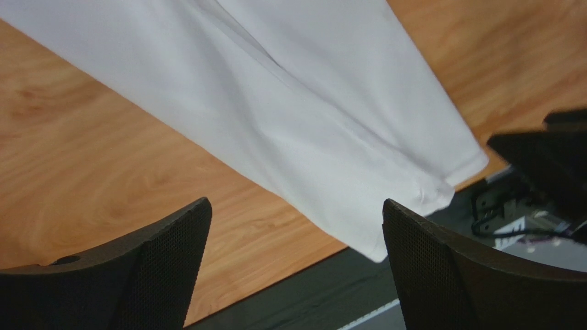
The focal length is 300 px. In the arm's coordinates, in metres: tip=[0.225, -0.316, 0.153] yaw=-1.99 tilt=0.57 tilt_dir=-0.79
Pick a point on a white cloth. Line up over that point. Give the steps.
White cloth: at (292, 83)
Going straight down, the gripper lands at: (262, 136)
Error right in the image ≈ 0.028 m
Error up in the image ≈ 0.050 m
Image right, in the arm's axes = (cos(yaw), sin(yaw)) = (cos(-1.99), sin(-1.99)) = (-0.407, -0.913)
Image up, in the arm's axes = (-sin(yaw), cos(yaw)) = (0.913, -0.407)
Move = error right · image right + error up · image up = 0.028 · (-0.407, -0.913) + 0.050 · (0.913, -0.407) = (0.034, -0.046) m
Goal = tip + move = (0.225, -0.316) + (0.034, -0.046) = (0.259, -0.362) m
Length of the move = √(0.034² + (-0.046)²) = 0.057 m
Lined up before moving (within 0.02 m)? 0.057 ≥ 0.02, so no
